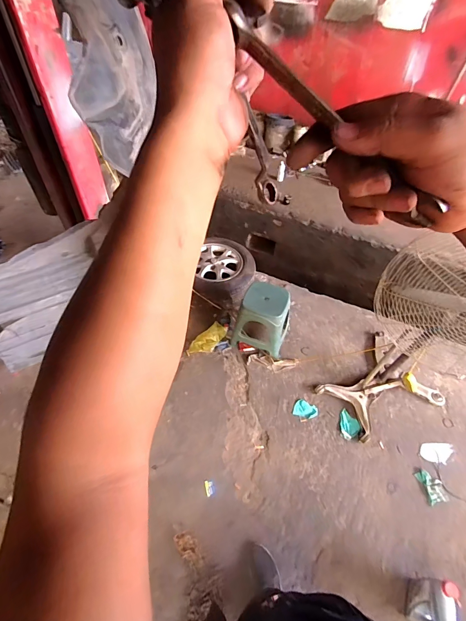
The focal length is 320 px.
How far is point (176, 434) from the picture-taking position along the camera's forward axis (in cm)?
161.9

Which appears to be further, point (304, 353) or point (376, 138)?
point (304, 353)

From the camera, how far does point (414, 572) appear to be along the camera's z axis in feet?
4.315

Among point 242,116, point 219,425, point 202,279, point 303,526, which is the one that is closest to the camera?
point 242,116

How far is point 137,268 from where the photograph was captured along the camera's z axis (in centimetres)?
23.6

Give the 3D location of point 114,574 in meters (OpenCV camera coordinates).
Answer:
(-0.068, 0.151, 0.185)

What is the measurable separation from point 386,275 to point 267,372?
82.5 cm

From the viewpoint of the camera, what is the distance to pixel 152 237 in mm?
235

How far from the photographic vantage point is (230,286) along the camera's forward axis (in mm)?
2070

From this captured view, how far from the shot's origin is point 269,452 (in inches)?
61.80

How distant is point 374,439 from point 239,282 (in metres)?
1.161

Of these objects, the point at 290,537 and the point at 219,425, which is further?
the point at 219,425

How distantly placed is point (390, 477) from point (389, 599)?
45.2cm

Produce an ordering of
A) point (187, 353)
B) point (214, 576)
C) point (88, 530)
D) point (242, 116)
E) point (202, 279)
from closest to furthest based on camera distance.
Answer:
point (88, 530) → point (242, 116) → point (214, 576) → point (187, 353) → point (202, 279)

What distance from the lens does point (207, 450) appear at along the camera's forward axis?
5.118 ft

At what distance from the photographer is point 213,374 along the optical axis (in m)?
1.814

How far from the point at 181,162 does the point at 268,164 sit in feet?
0.373

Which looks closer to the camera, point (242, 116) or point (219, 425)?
point (242, 116)

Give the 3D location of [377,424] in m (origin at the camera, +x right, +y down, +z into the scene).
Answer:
(0.752, 0.593, 1.683)

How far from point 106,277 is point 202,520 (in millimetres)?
1446

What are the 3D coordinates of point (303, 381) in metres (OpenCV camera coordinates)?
(0.393, 0.398, 1.820)

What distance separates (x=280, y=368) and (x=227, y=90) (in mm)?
1723

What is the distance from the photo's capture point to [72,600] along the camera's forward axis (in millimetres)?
165
